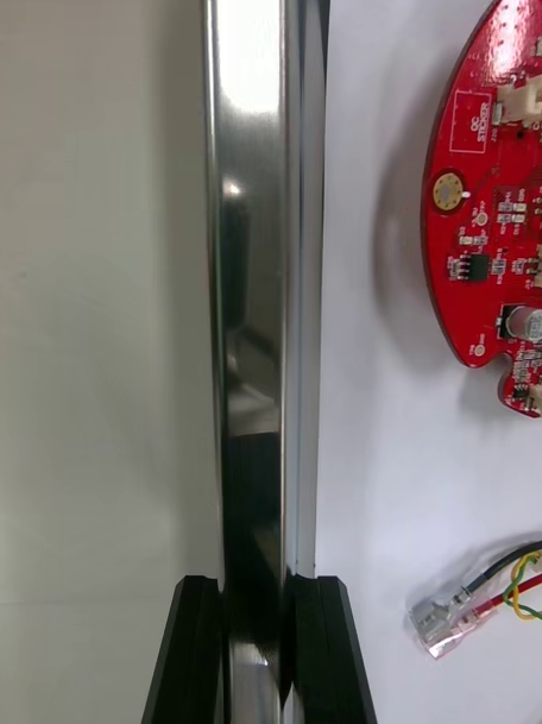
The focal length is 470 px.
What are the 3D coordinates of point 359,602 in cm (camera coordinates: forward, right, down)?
(13.4, 2.5, 6.9)

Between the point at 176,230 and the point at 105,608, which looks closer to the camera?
the point at 176,230

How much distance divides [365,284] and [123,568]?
9.7 centimetres

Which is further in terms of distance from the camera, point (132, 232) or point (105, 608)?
point (105, 608)

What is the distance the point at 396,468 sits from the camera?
12.5 centimetres

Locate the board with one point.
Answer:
[499, 219]

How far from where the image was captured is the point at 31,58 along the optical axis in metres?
0.09

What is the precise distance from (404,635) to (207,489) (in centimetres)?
7.6

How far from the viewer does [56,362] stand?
0.11m

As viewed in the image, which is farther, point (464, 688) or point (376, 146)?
point (464, 688)

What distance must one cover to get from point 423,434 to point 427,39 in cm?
9.6

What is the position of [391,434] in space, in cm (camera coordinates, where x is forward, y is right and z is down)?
(12.4, 3.2, 1.9)

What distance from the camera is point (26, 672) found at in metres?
0.13

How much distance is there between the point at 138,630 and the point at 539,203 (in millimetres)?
146

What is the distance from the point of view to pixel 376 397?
4.90 inches

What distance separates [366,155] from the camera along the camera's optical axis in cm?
11.4

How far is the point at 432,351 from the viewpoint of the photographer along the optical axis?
0.12m

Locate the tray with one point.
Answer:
(254, 219)

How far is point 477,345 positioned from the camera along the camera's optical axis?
0.11m
